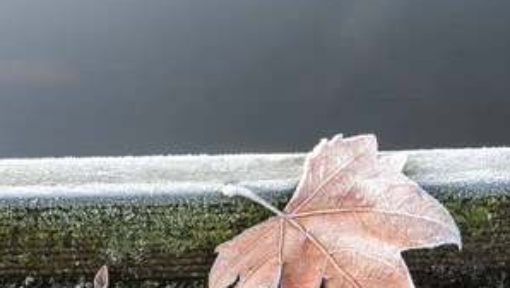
- Let me know the depth of the brown maple leaf located at [339, 244]. Round it. Reply in plain English.
- Looking through the camera, the brown maple leaf located at [339, 244] is about 75 centimetres away.
- What distance separates the spot at [48, 256] from the camera? Round it. Reply in plain English.
- Relative to the camera, the spot at [48, 256] sits at a depth of 77 centimetres.
- I want to know how far the spot at [240, 242] is from the camera. Round it. Reply in plain English.
- Seen from the camera, the spot at [240, 242] lies at a depth of 76 centimetres.
- How far into the scene is the spot at [142, 246], counting from the camera? Round it. Reply in plain English.
- Seen from the camera, the spot at [142, 246] lies at a depth of 77 centimetres.
